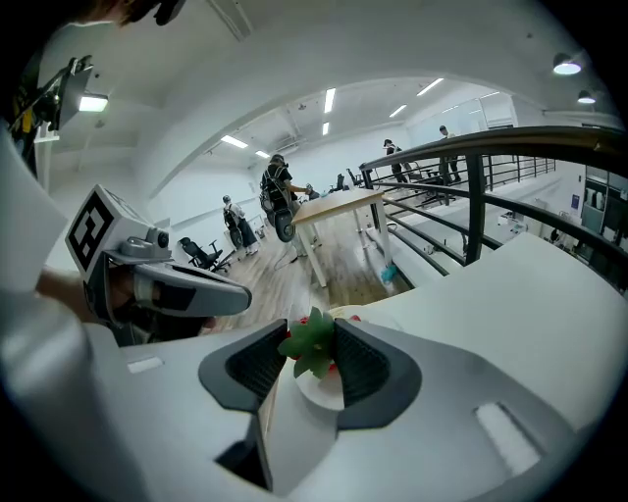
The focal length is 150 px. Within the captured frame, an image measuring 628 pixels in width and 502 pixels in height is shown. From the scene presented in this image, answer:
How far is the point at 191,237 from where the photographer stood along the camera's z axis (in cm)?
297.6

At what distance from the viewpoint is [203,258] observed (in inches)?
106.68

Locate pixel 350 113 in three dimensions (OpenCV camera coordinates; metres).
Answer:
(1.293, -4.763, 4.034)

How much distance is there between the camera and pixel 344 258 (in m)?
1.911

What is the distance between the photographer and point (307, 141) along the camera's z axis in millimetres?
4708

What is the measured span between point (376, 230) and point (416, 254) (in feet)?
2.692

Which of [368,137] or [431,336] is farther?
[368,137]

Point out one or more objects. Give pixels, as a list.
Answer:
- white plate (317, 389)
- strawberry (310, 350)

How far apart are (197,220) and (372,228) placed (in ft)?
13.429

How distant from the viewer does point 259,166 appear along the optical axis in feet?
17.497

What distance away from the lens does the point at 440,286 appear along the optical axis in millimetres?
205

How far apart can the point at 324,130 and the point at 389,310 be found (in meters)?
6.056

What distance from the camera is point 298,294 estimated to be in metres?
1.588

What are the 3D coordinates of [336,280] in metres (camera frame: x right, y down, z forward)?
(0.240, 0.350, 1.569)

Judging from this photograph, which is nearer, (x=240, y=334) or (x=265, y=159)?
(x=240, y=334)

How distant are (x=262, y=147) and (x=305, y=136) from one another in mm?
1612

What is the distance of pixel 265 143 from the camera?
4524 millimetres

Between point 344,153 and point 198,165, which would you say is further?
point 344,153
